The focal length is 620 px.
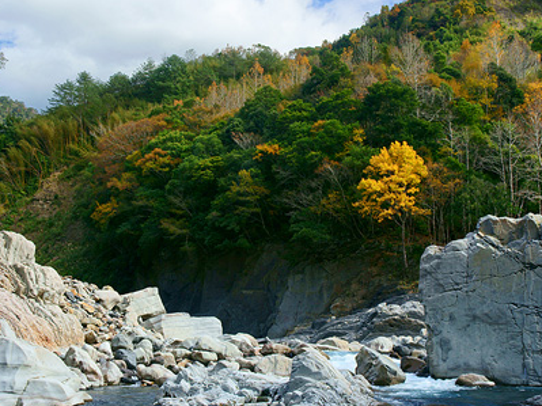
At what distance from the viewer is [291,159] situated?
31591 millimetres

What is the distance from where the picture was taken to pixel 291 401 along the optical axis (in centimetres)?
1019

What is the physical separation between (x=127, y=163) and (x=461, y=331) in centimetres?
3112

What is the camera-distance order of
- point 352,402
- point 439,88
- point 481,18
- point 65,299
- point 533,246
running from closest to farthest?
point 352,402, point 533,246, point 65,299, point 439,88, point 481,18

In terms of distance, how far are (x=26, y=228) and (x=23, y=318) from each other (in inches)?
1483

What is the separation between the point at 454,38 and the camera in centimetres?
5116

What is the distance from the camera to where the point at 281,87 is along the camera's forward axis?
49.3m

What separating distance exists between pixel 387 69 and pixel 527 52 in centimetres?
959

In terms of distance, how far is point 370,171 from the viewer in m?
28.8

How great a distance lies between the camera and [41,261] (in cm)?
4515

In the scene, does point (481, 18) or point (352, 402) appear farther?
point (481, 18)

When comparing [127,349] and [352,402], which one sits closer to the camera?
[352,402]

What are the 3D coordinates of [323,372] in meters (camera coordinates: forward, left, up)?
(10.92, -0.91, -2.93)

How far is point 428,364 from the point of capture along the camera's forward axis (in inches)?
567

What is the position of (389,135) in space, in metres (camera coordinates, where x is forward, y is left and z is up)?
(31.67, -5.94, 3.44)

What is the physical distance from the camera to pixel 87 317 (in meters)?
18.6

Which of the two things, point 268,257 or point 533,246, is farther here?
point 268,257

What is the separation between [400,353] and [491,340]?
4184mm

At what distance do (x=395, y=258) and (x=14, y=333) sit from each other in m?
20.0

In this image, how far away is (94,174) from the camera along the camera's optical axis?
47.1 meters

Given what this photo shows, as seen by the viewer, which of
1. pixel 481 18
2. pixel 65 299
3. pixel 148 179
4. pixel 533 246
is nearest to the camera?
pixel 533 246

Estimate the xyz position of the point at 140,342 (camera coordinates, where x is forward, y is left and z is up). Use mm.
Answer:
(17118, 3610, -3865)

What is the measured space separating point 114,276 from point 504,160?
2573cm
